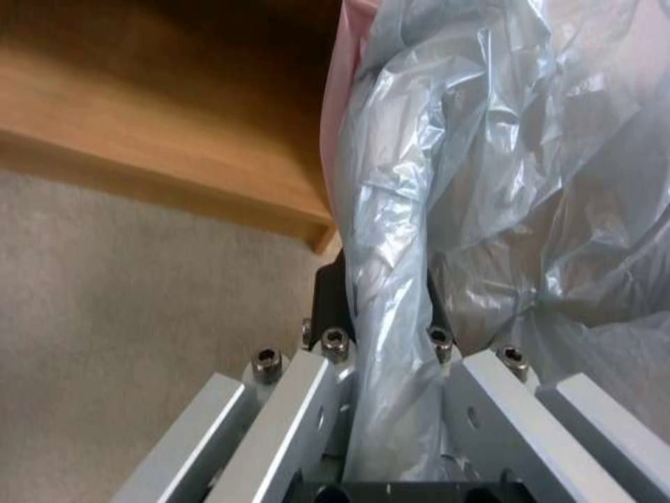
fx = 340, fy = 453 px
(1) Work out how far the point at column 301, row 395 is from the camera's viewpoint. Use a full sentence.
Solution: The point at column 301, row 395 lies at roughly 8 cm from the camera.
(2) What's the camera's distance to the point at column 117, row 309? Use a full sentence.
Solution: The distance from the camera to the point at column 117, row 309 comes out to 36 cm.
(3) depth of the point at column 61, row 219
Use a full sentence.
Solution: The camera depth at the point at column 61, row 219 is 37 cm.
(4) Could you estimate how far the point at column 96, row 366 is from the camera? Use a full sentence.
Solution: The point at column 96, row 366 appears at a camera distance of 34 cm.
